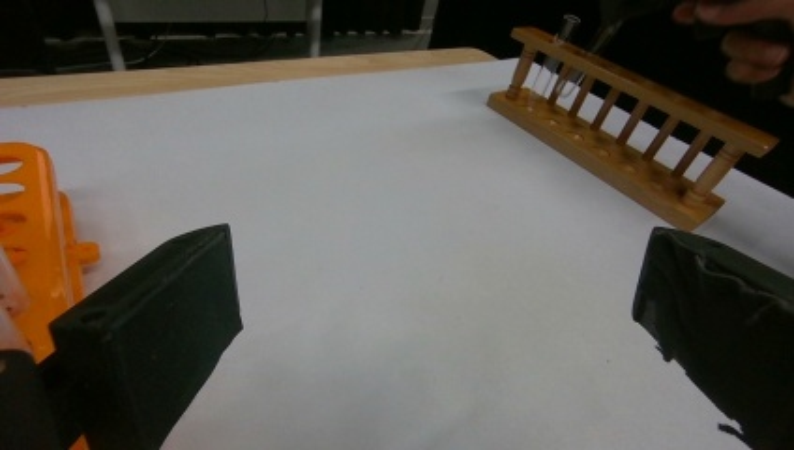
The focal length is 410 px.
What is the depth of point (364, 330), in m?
0.213
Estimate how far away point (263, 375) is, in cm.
18.5
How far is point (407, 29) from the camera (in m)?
2.542
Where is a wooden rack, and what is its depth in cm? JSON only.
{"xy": [678, 199], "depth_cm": 35.0}
